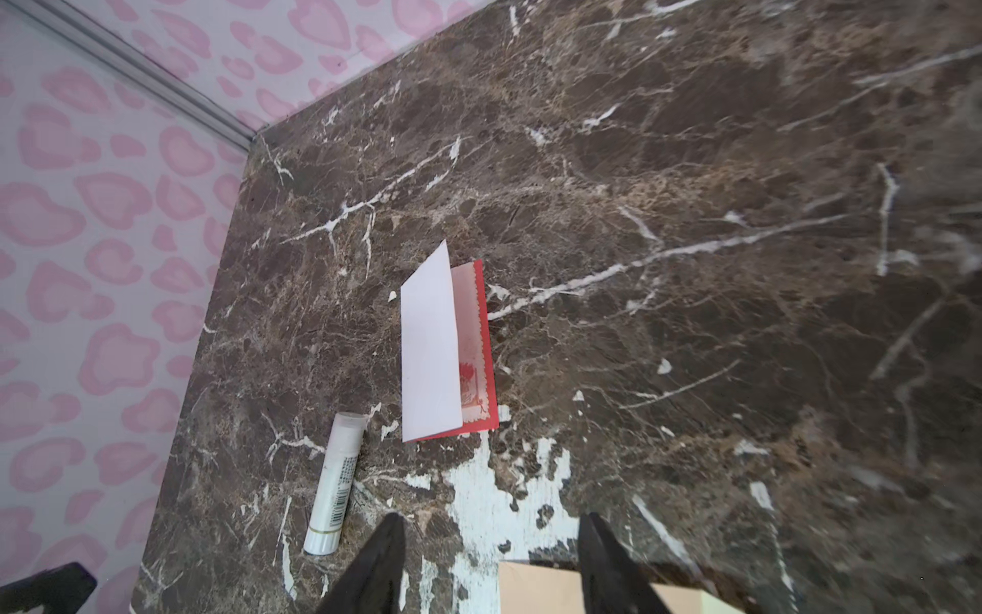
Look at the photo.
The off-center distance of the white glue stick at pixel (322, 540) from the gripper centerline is thirteen centimetres to the left.
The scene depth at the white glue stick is twenty-six centimetres.
